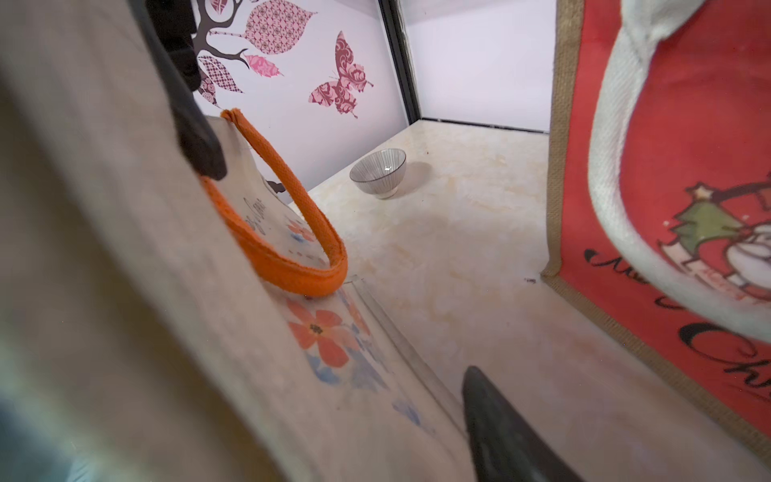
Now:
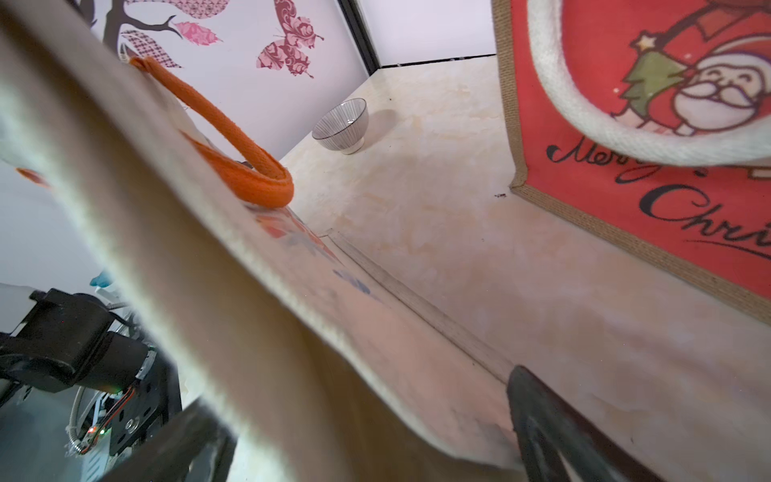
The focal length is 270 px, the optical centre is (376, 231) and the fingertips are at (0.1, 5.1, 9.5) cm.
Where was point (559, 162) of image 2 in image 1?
[596, 266]
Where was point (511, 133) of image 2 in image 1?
[551, 227]
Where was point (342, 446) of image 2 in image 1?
out of view
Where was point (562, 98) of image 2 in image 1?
[615, 229]
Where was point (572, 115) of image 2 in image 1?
[622, 246]
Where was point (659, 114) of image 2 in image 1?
[709, 256]
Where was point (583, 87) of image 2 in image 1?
[635, 219]
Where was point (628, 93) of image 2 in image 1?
[678, 229]
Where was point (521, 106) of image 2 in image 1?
[565, 208]
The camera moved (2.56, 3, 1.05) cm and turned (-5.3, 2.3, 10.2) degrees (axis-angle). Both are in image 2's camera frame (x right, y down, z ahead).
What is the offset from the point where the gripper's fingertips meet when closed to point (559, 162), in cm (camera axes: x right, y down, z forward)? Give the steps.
Same point in image 1: (596, 266)
Lens distortion: small, but non-square pixels can throw off triangulation
Estimated depth ≈ 24.5 cm
Right of the camera ≈ 16.6 cm
Down from the camera ≈ -5.9 cm
From the fingertips = (right, down, depth) - fingertips = (16.6, -5.9, 24.5) - (0.1, 5.1, 9.5) = (16.5, -11.0, 15.0) cm
If I closed now, would that point be between the fingertips? no
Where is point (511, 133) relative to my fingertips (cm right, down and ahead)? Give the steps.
Same point in image 1: (551, 227)
Lens distortion: small, but non-square pixels can throw off triangulation
Estimated depth ≈ 25.9 cm
Right of the camera ≈ 13.0 cm
Down from the camera ≈ -8.8 cm
From the fingertips = (right, down, depth) - fingertips = (13.0, -8.8, 25.9) - (0.1, 5.1, 9.5) = (12.9, -13.9, 16.4) cm
If I closed now, would that point be between the fingertips? no
